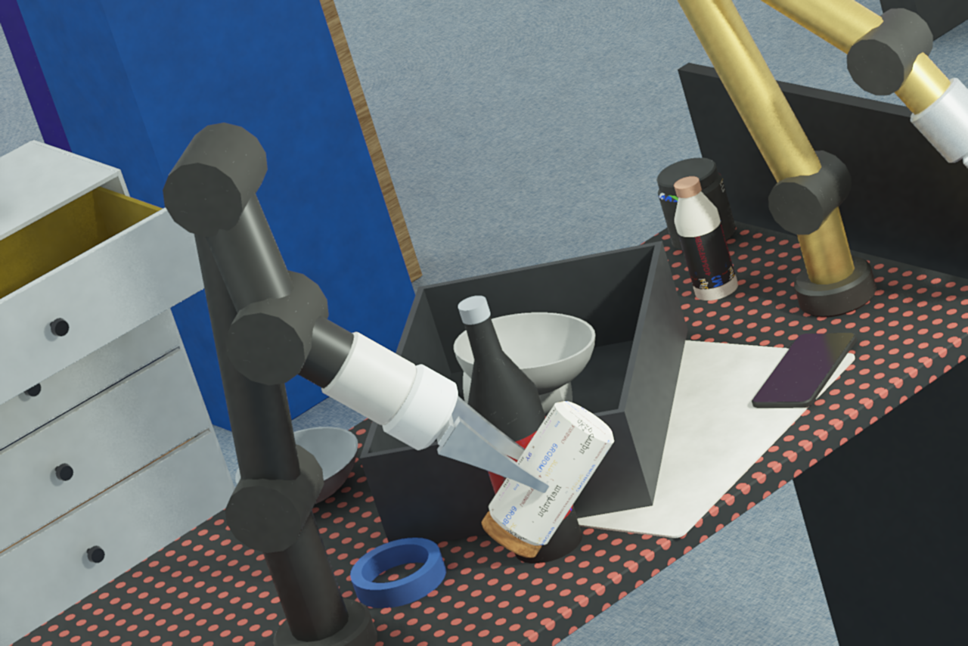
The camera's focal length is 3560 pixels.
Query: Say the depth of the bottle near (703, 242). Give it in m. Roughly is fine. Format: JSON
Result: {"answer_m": 4.2}
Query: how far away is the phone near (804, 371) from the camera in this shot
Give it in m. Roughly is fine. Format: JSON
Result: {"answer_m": 4.0}
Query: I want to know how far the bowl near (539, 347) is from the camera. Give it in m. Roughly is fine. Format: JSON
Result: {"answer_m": 4.1}
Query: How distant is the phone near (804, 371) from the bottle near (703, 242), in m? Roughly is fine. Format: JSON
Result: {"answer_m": 0.3}
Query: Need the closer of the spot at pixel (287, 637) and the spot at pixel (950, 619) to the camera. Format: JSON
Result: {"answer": "spot at pixel (287, 637)"}
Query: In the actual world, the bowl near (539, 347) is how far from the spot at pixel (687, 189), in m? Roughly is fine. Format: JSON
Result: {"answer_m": 0.3}
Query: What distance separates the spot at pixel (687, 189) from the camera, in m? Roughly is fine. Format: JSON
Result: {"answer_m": 4.2}
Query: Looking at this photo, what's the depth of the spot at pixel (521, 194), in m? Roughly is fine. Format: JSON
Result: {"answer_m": 6.8}
